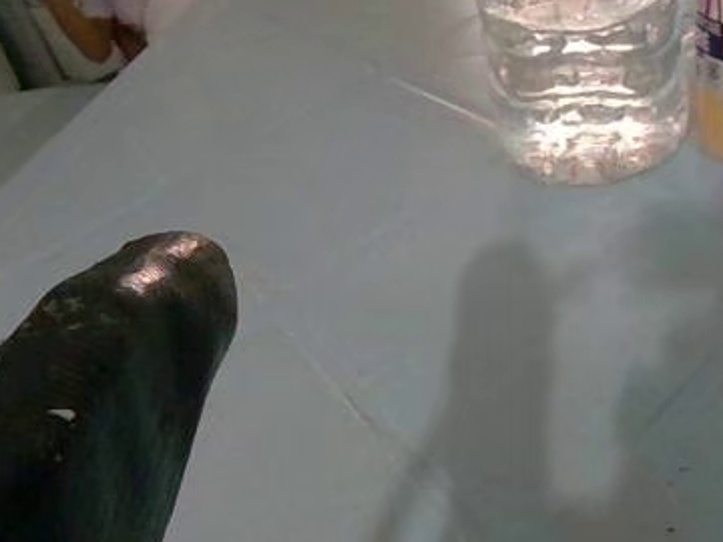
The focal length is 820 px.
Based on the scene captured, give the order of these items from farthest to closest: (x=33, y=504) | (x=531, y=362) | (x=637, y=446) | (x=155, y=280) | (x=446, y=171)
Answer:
(x=446, y=171) → (x=531, y=362) → (x=637, y=446) → (x=155, y=280) → (x=33, y=504)

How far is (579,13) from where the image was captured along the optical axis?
0.709ft

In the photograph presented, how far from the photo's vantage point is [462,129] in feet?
1.03

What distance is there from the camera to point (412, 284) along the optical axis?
0.24 m

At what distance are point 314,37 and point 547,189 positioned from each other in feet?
0.74

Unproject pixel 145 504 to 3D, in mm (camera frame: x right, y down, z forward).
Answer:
(-20, 22, 80)

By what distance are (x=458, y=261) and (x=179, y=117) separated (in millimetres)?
207

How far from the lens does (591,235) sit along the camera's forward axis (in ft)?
0.78

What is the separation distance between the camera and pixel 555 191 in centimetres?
26.2

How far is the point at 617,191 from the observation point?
252 mm

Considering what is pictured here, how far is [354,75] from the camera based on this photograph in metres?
0.39

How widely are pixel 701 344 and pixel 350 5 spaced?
346 mm

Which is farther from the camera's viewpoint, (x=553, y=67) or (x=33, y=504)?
(x=553, y=67)

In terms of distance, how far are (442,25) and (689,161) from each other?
0.635 ft

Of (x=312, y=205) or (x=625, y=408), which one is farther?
(x=312, y=205)

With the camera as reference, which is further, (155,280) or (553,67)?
(553,67)

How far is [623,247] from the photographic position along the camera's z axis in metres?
0.23

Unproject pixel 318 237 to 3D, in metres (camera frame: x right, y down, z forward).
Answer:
(-0.014, -0.011, 0.278)

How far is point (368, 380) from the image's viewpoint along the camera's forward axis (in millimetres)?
216

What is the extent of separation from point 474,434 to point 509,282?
0.06 metres

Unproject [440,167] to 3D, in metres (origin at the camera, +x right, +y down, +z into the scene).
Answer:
(0.029, -0.038, 0.296)

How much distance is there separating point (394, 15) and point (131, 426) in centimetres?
40.2

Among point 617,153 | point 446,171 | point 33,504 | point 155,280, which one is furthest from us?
point 446,171
